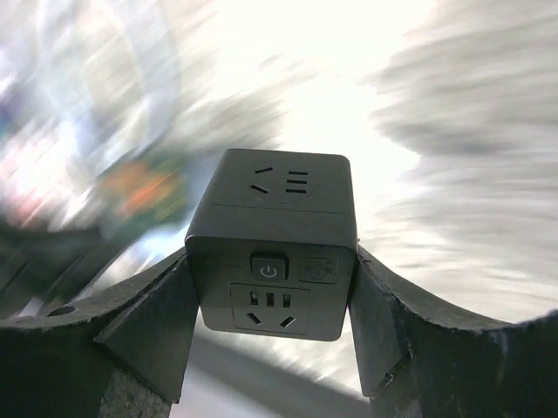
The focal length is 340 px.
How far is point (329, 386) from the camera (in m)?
0.383
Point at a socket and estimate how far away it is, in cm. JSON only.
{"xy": [262, 308], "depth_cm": 13.0}
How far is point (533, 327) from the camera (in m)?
0.038
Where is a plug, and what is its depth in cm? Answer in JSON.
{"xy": [272, 246], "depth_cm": 11.3}
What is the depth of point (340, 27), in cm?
22.4
